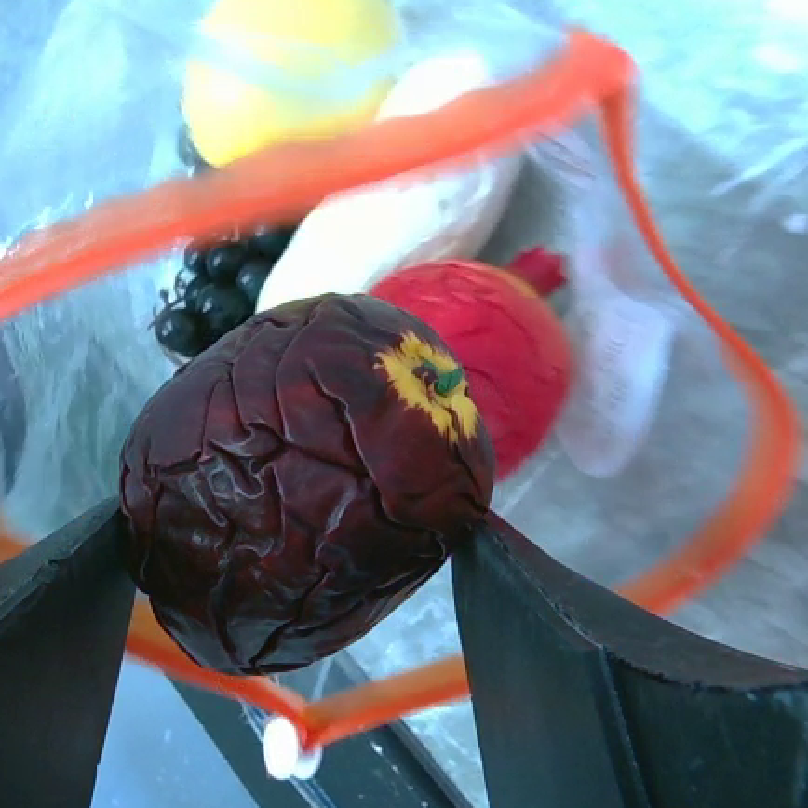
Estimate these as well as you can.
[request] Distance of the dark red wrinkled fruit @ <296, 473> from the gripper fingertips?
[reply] 42 mm
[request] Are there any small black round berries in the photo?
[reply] Yes, there is a cluster of small black round berries.
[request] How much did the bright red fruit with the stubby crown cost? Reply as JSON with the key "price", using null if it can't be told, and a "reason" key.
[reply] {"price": null, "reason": "The photo does not show what the fruit cost."}
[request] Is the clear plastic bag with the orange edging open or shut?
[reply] The bag is open.
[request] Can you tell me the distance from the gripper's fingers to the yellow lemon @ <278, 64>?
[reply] 155 mm
